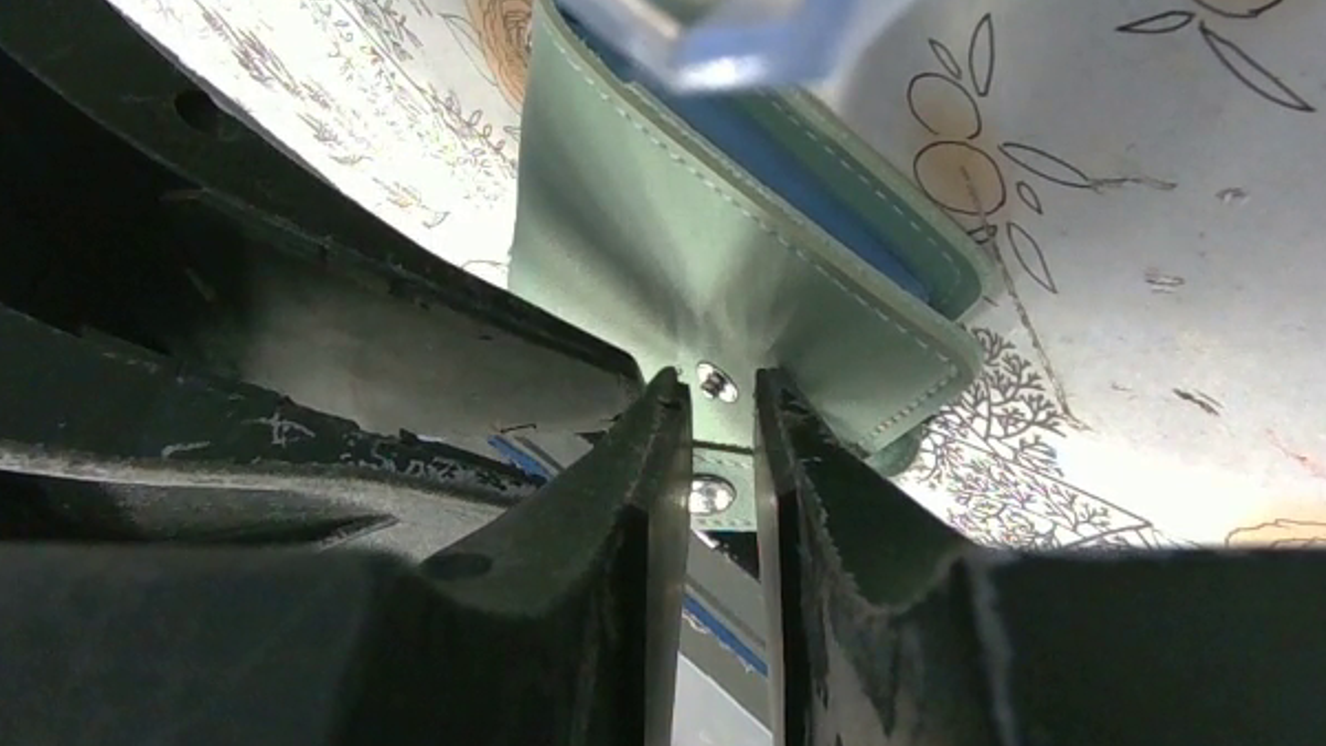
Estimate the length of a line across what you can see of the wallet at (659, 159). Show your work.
Real span ≈ 8.1 cm
Opposite edges: (538, 4), (882, 447)
Span in pixels = sqrt((882 - 538)^2 + (447 - 4)^2) = 561 px
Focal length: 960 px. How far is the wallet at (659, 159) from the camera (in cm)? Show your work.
Depth = focal length * real span / span in pixels = 960 * 8.1 / 561 = 13.9 cm
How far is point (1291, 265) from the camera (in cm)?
9.5
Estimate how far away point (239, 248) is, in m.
0.14
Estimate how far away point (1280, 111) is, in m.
0.09
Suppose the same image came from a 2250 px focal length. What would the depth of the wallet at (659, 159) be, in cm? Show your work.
Depth = focal length * real span / span in pixels = 2250 * 8.1 / 561 = 32.5 cm
